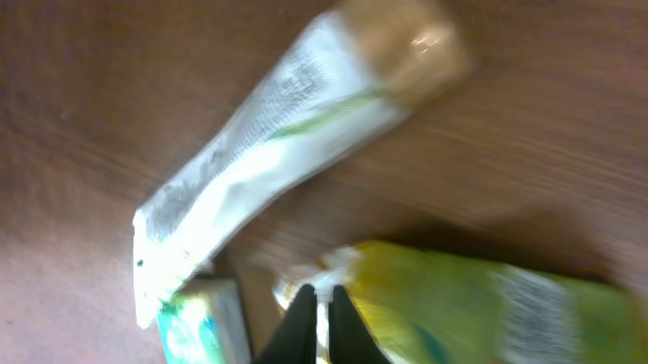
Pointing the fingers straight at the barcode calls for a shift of 8 cm to the right and 4 cm down.
